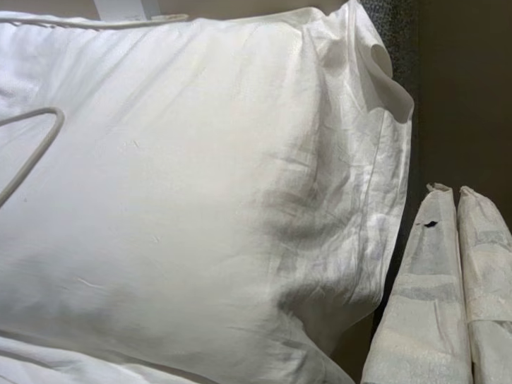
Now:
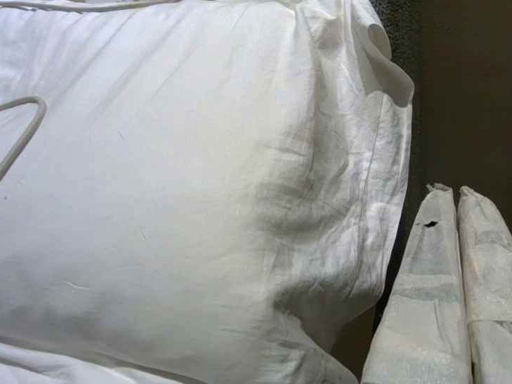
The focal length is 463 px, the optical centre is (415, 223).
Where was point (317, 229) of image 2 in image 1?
[319, 237]
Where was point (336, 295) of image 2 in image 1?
[337, 300]
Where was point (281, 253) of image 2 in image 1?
[286, 257]
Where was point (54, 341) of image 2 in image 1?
[66, 337]
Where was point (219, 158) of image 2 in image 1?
[228, 166]
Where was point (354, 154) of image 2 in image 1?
[355, 167]
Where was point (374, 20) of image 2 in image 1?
[377, 41]
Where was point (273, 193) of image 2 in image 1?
[279, 200]
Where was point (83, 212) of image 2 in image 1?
[99, 215]
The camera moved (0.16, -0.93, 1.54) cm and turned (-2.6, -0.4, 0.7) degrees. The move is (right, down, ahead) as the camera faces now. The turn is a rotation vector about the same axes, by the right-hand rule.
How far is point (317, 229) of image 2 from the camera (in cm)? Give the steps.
In image 1: (319, 237)
Lens distortion: small
With the camera's turn undone = (319, 237) rotated by (2.6, 0.4, -0.7) degrees = (322, 217)
Parallax in y = 217 − 229 = -12 px
Pixels from centre = 217 − 223 = -6 px
Depth = (focal length × move down − pixels from centre × move ahead) / parallax = (463 × (-0.93) − (-6) × 1.54) / (-12) = (-430.59 − (-9.24)) / (-12) = -421.35 / (-12) = 35.1 cm
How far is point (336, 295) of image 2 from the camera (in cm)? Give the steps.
In image 1: (337, 300)
Lens distortion: small
With the camera's turn undone = (337, 300) rotated by (2.6, 0.4, -0.7) degrees = (342, 279)
Parallax in y = 279 − 295 = -16 px
Pixels from centre = 279 − 223 = 56 px
Depth = (focal length × move down − pixels from centre × move ahead) / parallax = (463 × (-0.93) − 56 × 1.54) / (-16) = (-430.59 − 86.24) / (-16) = -516.83 / (-16) = 32.3 cm
